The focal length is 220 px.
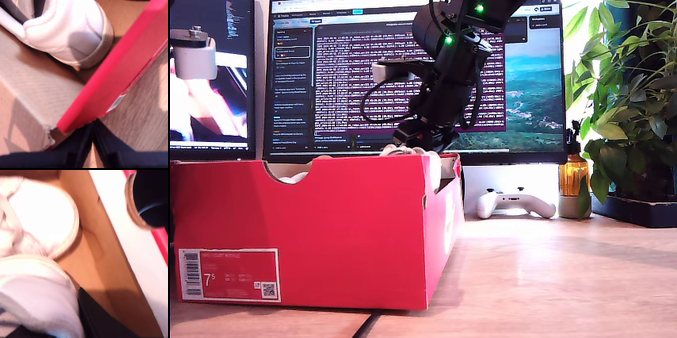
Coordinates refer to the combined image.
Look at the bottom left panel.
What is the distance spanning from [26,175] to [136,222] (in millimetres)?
134

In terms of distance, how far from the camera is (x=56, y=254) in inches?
8.08

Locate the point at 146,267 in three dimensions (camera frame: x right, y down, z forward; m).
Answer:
(0.045, 0.010, 0.162)

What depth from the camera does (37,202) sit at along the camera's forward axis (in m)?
0.200

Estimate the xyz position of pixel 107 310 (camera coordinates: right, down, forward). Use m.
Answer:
(0.025, 0.061, 0.238)

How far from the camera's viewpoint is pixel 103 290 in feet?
0.791

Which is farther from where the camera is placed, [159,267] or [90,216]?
[90,216]

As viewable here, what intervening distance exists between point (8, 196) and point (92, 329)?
0.153 meters

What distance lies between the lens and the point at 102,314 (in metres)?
0.098

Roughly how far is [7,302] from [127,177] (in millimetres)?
121

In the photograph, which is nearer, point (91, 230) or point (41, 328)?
point (41, 328)

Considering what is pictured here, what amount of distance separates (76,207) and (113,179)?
2.26 inches

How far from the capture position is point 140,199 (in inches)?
6.33

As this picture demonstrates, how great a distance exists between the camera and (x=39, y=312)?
79 mm

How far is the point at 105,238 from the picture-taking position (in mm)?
201

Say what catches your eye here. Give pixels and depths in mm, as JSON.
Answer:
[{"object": "white shoe", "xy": [7, 300], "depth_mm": 77}, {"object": "semicircular notch", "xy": [145, 200], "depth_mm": 163}]

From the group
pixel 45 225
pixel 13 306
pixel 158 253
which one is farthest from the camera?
pixel 45 225

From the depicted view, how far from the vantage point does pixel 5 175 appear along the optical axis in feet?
0.700
